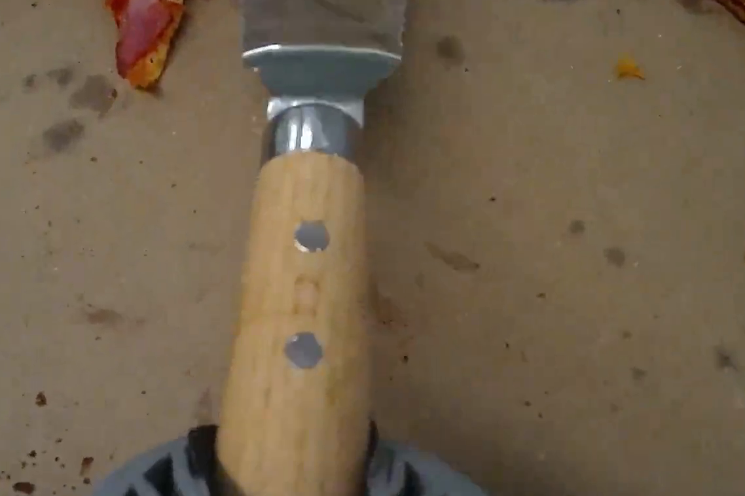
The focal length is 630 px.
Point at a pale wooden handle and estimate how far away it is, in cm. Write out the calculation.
Location: (296, 423)
Edges: (217, 446), (366, 453)
Size in the image = sqrt((366 - 217)^2 + (453 - 446)^2) = 149 px
Real size: about 2.4 cm
Distance from the camera = focal length * real size / size in the image = 630 * 2.4 / 149 = 10.1 cm
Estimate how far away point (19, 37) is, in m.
0.217
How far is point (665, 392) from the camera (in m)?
0.169
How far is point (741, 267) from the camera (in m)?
0.182
